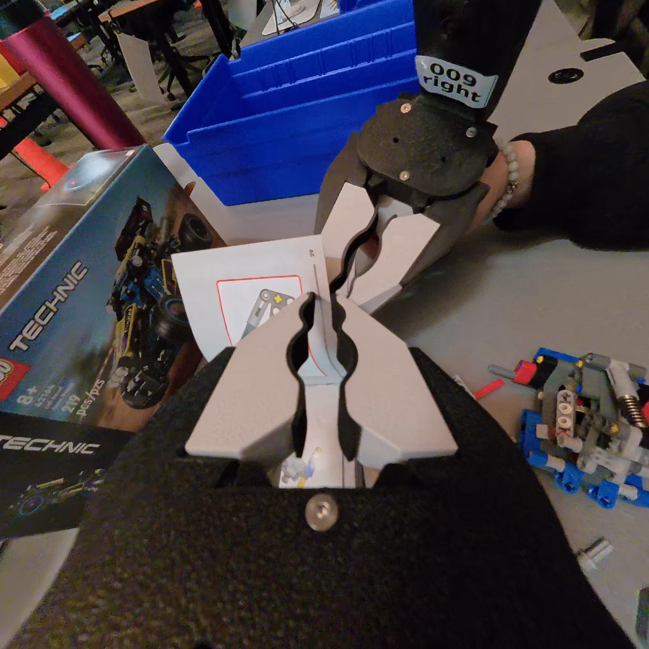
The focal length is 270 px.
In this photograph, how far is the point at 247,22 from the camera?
283.3 centimetres

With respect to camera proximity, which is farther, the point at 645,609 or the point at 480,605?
the point at 645,609

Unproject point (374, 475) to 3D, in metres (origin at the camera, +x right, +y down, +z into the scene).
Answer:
(0.034, 0.102, 0.184)

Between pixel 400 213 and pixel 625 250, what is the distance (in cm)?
19.7

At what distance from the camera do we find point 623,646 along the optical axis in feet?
0.129

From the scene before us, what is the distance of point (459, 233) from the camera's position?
0.150m

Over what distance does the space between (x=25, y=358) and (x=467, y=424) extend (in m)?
0.218

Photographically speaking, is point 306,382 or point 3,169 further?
point 3,169

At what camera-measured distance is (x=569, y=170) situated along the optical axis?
0.635 ft

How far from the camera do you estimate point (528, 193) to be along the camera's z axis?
21.0cm

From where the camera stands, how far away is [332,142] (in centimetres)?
28.3

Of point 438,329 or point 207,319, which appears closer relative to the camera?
point 207,319

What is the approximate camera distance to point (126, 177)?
18.9cm

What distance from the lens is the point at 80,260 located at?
0.555ft

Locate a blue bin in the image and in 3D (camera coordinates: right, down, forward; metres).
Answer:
[298, 123], at (-0.026, -0.199, 0.269)

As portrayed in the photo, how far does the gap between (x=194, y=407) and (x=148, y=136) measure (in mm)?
3434

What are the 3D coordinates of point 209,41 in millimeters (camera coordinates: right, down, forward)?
(-1397, -3441, 3306)

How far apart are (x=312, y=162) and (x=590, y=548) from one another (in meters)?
0.378
